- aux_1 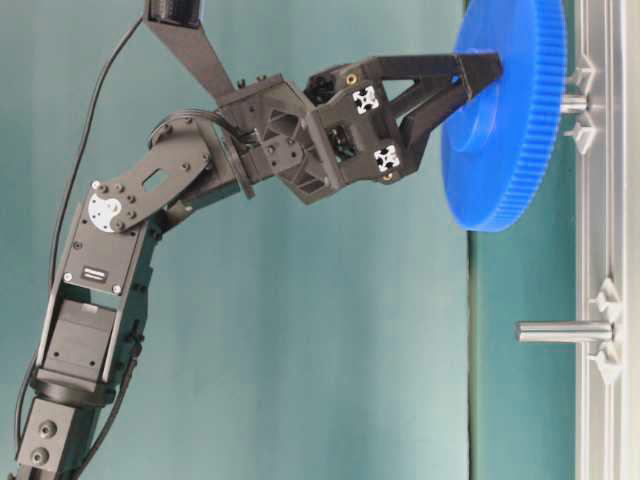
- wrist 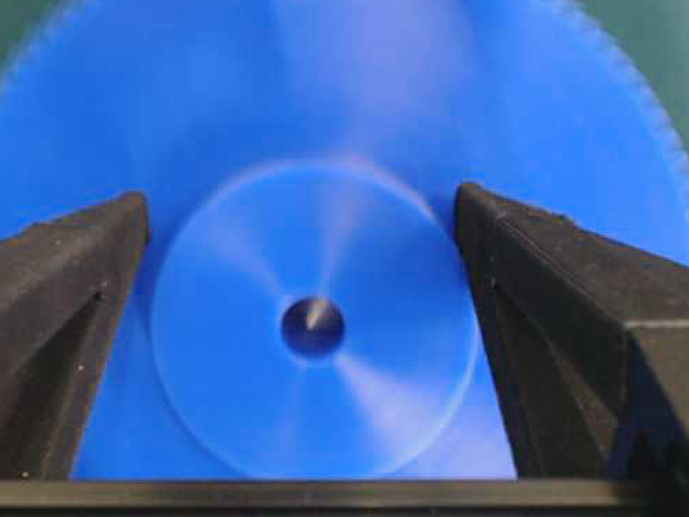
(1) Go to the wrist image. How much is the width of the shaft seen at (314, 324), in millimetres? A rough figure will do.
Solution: 12 millimetres
